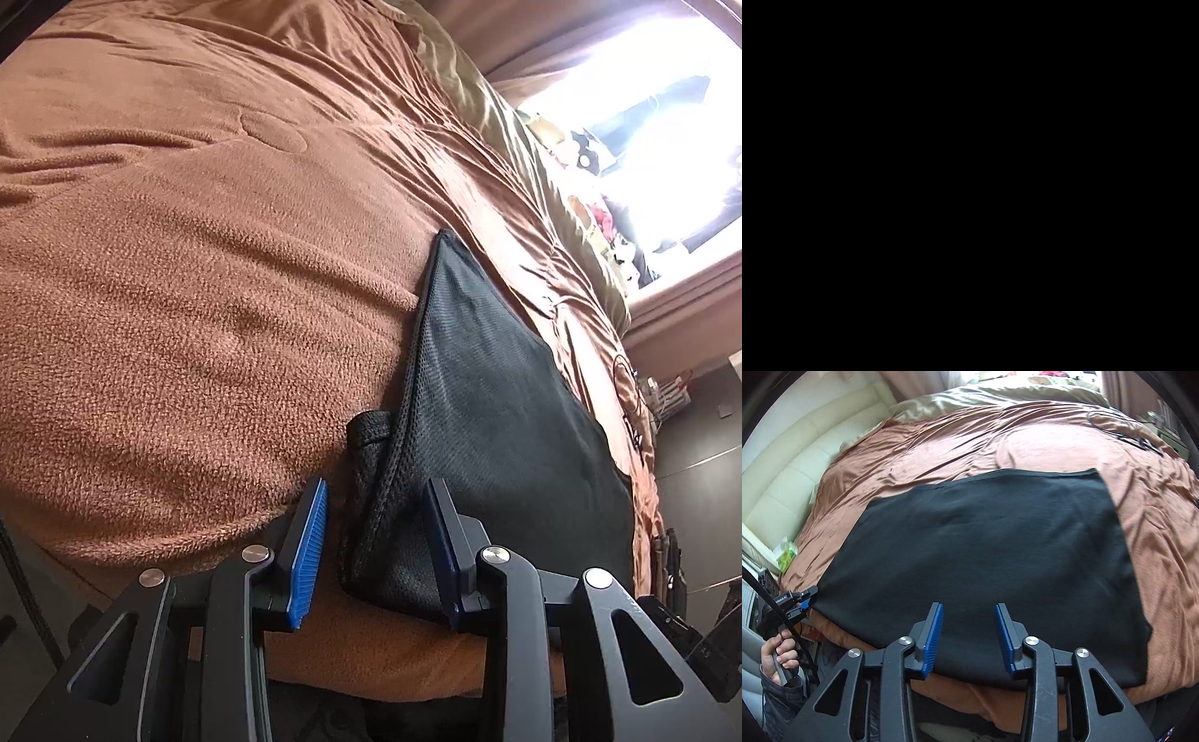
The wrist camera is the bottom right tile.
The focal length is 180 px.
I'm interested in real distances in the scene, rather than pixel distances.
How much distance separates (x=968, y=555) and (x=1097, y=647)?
0.177m

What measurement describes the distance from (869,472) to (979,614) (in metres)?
0.782

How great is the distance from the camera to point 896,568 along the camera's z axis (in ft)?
0.818

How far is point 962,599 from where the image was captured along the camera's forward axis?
19.5cm

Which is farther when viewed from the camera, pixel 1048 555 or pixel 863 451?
pixel 863 451

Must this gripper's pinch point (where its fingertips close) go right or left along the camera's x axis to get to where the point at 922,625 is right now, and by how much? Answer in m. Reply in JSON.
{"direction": "left", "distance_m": 0.027}

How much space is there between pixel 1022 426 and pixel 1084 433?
22.0cm

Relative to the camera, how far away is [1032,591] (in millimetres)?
175

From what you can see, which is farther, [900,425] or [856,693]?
[900,425]

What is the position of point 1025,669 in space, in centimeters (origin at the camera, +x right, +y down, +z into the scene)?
(2.4, 4.5, 6.6)

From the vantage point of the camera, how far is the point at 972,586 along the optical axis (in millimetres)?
199

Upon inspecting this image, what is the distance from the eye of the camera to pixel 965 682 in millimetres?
148

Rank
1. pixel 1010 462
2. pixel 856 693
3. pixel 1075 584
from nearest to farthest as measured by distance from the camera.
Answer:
pixel 856 693
pixel 1075 584
pixel 1010 462

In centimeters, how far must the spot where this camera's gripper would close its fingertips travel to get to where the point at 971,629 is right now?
5.3

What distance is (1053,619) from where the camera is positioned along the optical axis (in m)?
0.152

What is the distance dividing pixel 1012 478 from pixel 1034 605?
219 mm

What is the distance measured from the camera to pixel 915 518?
0.986 feet

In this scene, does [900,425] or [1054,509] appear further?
[900,425]

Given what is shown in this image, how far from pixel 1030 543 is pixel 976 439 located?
494 mm

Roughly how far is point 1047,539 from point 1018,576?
0.060m

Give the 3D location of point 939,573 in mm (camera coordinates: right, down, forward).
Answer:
(-37, 11, 223)

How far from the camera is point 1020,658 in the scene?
0.072 metres

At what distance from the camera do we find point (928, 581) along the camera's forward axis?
222 millimetres

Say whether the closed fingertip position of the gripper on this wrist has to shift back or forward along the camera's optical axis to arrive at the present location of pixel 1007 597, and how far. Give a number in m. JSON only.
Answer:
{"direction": "forward", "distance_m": 0.050}

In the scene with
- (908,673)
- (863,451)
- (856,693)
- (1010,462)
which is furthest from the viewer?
(863,451)

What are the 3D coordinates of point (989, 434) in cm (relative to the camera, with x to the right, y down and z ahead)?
(6.9, -44.5, 50.0)

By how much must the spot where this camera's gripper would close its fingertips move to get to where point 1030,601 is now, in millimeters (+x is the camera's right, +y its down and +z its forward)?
(59, -1, 40)
